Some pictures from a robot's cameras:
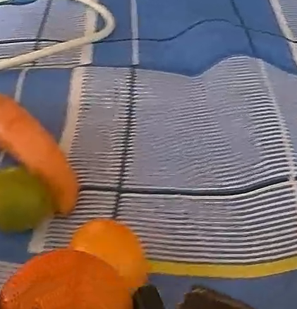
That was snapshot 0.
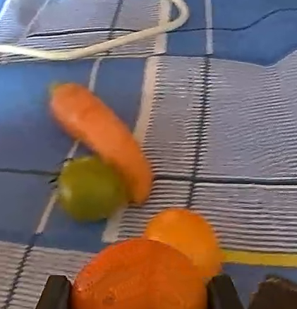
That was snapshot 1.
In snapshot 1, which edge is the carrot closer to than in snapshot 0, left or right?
Right
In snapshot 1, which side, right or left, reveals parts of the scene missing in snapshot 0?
Left
